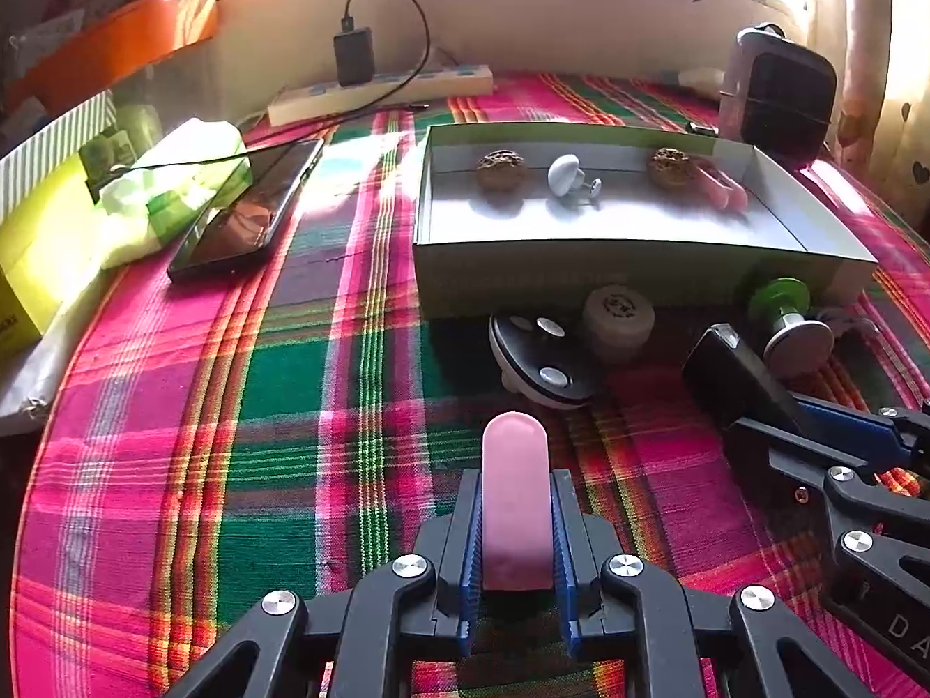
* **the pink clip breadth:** 1.7 centimeters.
